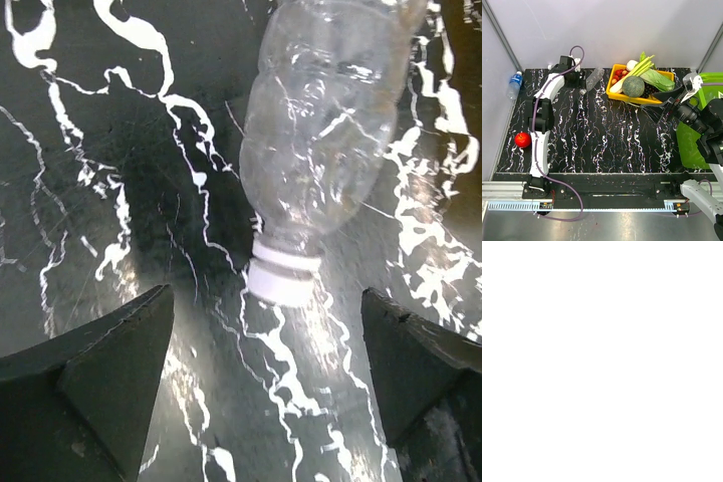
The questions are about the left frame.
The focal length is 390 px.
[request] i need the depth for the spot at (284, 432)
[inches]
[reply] 9.1 in from the camera.
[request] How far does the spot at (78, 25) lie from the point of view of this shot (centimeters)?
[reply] 17.9 cm, roughly.
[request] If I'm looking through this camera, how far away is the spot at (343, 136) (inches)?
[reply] I'd say 5.7 in.
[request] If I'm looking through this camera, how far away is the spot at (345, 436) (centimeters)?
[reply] Its depth is about 23.7 cm.
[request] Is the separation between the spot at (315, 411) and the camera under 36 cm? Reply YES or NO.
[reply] YES.
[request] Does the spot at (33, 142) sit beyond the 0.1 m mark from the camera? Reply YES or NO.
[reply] YES.
